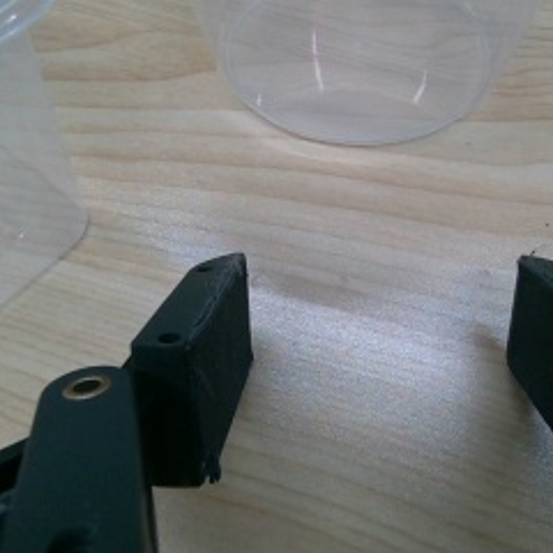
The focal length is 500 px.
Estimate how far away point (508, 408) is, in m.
0.103
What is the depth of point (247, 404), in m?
0.103
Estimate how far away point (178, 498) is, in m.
0.094
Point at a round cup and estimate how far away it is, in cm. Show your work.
Location: (362, 72)
Opposite edges: (224, 72), (501, 72)
Span in the image = 501 - 224 = 277 px
Physical span: about 8.4 cm
Depth = focal length * physical span / span in the image = 500 * 8.4 / 277 = 15.2 cm
